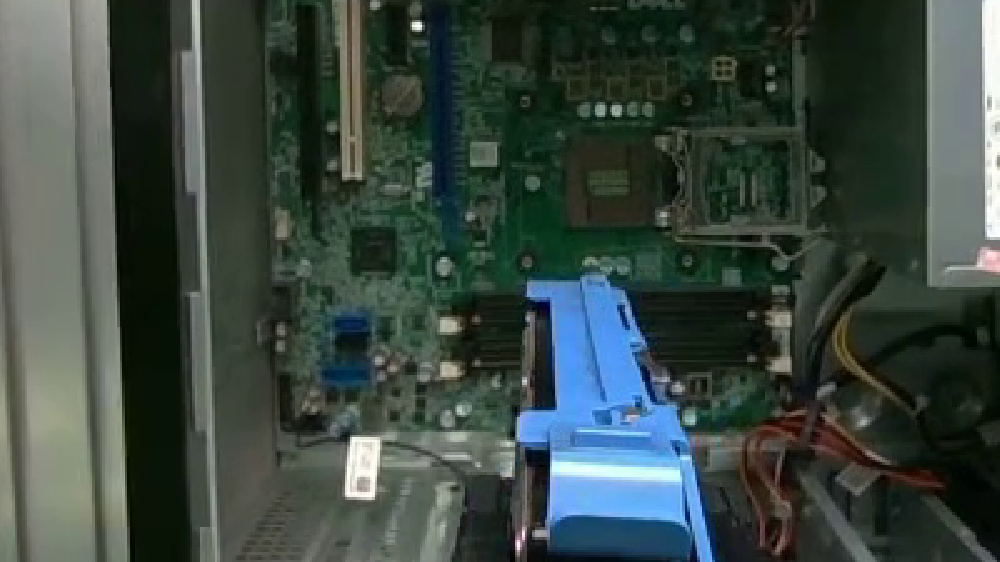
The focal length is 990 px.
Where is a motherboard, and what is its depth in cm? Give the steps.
Location: (508, 108)
Opposite edges: (274, 178), (809, 175)
Size in the image = √((809 - 274)² + (178 - 175)²) = 535 px
True size ≈ 24.6 cm
Distance = focal length · true size / size in the image = 990 · 24.6 / 535 = 45.5 cm
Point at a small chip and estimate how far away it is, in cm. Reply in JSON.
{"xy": [376, 251], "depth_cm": 46.3}
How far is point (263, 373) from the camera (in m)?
0.456
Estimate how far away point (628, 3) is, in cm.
45.8
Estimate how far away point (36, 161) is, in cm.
48.3
